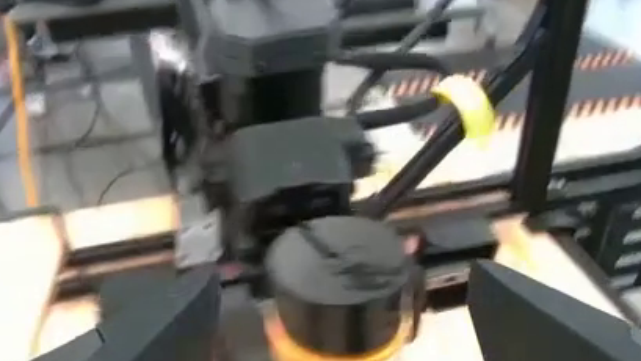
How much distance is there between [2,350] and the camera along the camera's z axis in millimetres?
333

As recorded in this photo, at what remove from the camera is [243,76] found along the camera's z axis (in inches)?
9.40

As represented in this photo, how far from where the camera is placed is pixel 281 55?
0.769 feet

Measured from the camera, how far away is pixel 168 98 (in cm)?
209.5

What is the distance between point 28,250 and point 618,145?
2306 millimetres

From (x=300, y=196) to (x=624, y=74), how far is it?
307.4 cm

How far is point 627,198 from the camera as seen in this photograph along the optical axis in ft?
2.192

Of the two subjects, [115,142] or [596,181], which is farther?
[115,142]

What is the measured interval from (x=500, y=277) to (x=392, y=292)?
5.6 cm

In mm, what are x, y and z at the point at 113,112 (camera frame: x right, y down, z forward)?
(-1142, -375, 2773)

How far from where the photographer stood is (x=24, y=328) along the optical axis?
35.0cm

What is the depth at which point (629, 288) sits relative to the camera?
0.755 metres

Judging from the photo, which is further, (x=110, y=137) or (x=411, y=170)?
(x=110, y=137)

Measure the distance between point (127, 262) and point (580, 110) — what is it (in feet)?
7.825

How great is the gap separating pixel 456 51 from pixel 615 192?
272.5 cm

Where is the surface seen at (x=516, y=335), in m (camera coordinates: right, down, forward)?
(0.033, 0.026, 0.087)

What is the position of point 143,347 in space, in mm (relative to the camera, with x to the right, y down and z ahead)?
(-24, 22, 66)

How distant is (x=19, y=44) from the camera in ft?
2.849

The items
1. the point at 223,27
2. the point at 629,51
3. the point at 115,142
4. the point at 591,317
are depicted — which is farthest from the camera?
the point at 629,51

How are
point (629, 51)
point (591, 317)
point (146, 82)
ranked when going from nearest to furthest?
point (591, 317) → point (146, 82) → point (629, 51)

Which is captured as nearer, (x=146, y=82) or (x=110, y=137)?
(x=146, y=82)

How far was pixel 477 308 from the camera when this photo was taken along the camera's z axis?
103 millimetres

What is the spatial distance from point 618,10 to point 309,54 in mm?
4219
